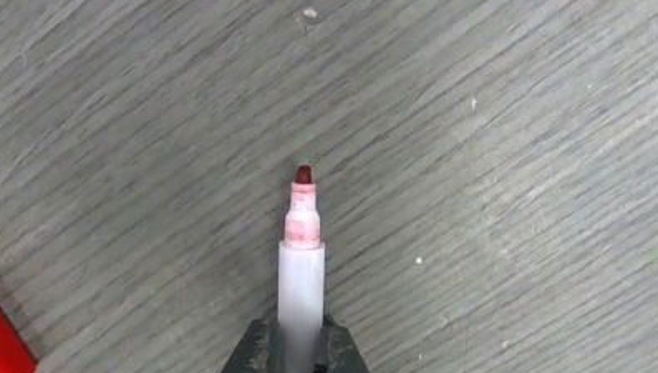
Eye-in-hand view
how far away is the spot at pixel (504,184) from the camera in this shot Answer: 14.2 cm
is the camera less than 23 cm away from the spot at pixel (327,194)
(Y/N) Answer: Y
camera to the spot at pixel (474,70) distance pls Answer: 13.8 cm
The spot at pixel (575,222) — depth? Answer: 14.3 cm
